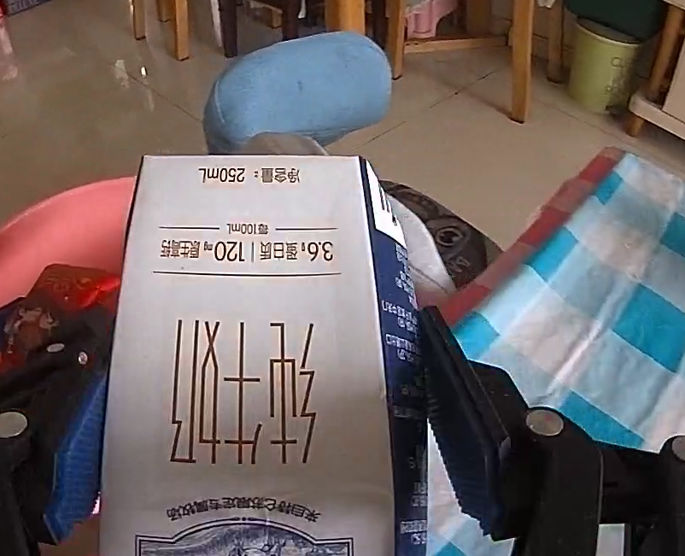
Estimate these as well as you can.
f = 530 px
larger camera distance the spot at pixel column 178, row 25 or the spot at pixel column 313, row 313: spot at pixel column 178, row 25
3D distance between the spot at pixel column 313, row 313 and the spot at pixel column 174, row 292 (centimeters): 2.6
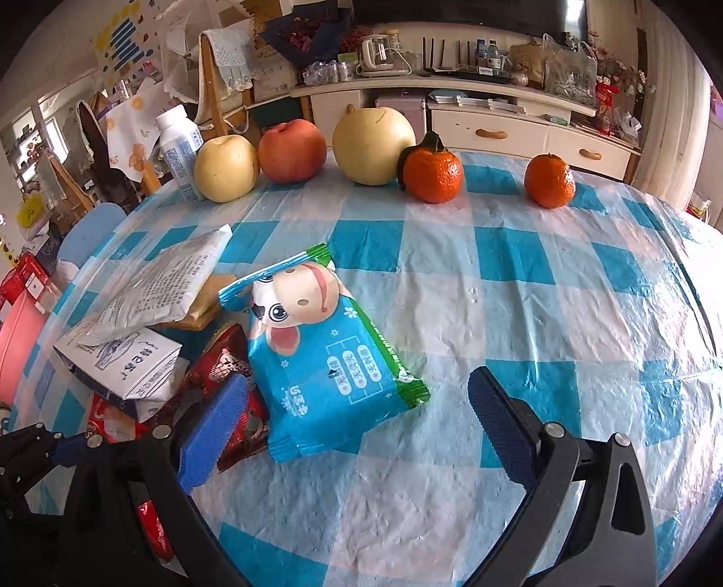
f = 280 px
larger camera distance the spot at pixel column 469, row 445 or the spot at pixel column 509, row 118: spot at pixel column 509, row 118
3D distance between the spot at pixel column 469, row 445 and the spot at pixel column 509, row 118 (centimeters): 129.5
